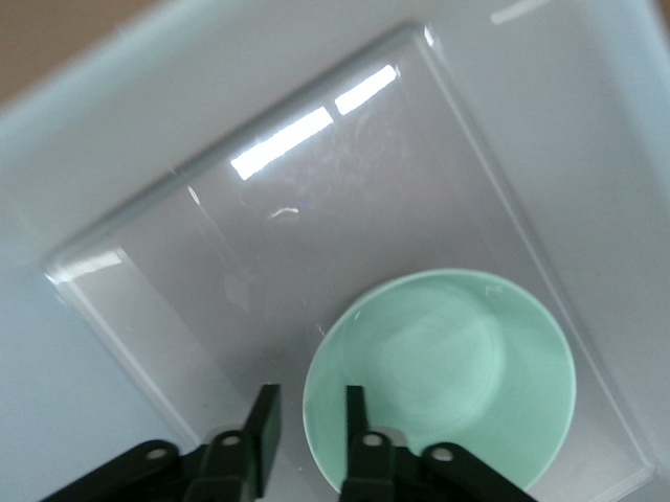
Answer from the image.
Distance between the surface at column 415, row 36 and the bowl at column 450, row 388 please 17.6 cm.
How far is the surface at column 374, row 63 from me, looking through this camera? 18.7 cm.
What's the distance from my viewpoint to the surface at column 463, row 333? 20.9 cm.
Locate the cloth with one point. No cloth in view, so I can't say.
